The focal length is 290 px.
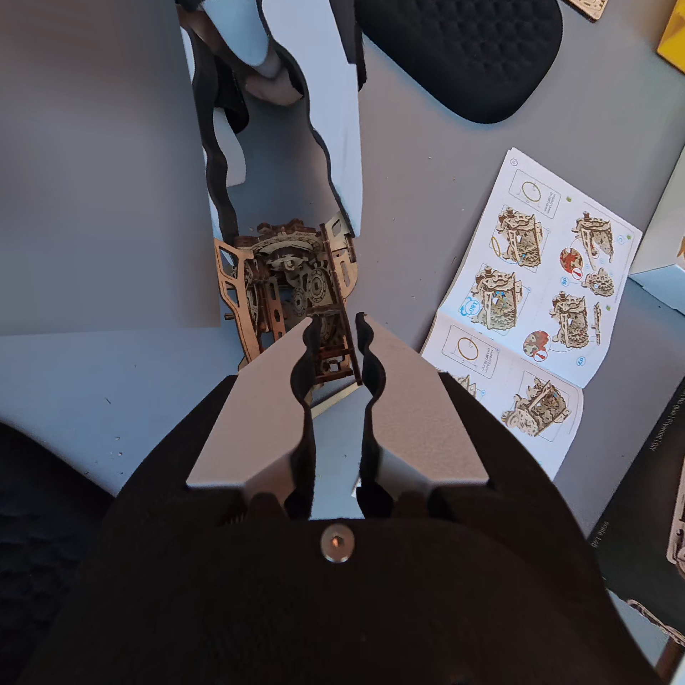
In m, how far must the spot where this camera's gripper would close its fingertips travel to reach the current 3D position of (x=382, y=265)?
0.09

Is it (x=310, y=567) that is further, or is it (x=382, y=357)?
(x=382, y=357)

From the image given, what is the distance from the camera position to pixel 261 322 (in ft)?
0.51

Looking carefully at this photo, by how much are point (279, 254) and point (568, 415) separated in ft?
0.81

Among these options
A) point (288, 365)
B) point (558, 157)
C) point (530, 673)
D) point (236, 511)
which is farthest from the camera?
point (558, 157)

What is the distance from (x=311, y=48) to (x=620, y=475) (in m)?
0.36

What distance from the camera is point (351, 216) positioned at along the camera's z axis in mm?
137

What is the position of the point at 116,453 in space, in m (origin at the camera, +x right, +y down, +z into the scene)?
(-0.146, 0.072, 0.186)

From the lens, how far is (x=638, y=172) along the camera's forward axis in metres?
0.26

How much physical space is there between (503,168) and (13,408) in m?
0.39

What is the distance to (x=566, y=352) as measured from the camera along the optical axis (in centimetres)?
23.0

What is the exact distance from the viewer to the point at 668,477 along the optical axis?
0.713ft

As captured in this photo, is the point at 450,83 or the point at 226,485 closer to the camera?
the point at 226,485

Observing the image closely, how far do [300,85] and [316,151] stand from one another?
7.8cm

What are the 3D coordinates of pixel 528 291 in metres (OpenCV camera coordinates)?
(0.146, -0.040, 0.225)

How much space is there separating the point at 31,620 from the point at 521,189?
1.417ft

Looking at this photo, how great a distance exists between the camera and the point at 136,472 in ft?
0.22

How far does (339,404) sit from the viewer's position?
0.21 meters

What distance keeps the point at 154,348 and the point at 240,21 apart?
0.18m

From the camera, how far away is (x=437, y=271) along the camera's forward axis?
225 mm

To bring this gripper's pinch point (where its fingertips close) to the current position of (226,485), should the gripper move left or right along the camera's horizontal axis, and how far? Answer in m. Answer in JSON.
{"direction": "left", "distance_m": 0.024}

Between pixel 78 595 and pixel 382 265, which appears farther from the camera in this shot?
pixel 382 265

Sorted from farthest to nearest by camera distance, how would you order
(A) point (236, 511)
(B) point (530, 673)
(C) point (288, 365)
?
(C) point (288, 365), (A) point (236, 511), (B) point (530, 673)

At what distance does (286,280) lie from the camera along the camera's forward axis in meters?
0.18

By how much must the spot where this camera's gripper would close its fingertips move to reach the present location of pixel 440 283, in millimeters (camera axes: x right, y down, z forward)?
(79, -33, 72)

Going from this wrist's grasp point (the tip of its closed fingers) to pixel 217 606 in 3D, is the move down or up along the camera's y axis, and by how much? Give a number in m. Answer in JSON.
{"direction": "down", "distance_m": 0.053}

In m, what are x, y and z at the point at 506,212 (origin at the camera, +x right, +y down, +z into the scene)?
(0.131, -0.104, 0.230)
